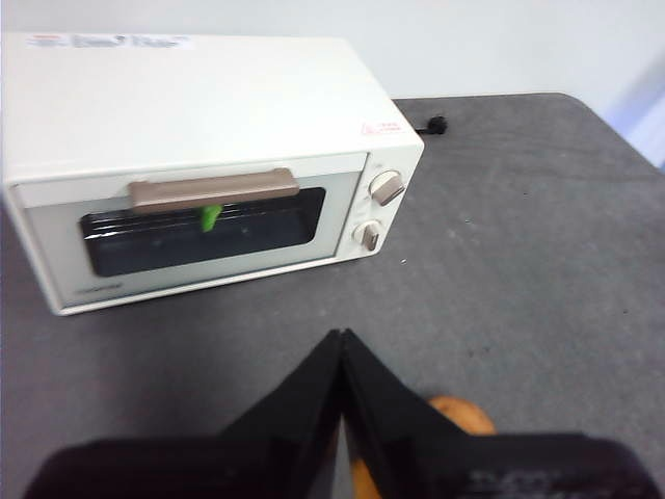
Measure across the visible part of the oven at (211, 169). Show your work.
Real size ≈ 27.2 cm
Edges: (209, 286), (214, 36)
Apparent size = √((214 - 209)² + (286 - 36)²) = 250 px
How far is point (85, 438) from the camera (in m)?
0.42
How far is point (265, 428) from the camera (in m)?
0.08
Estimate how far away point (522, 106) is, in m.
1.02
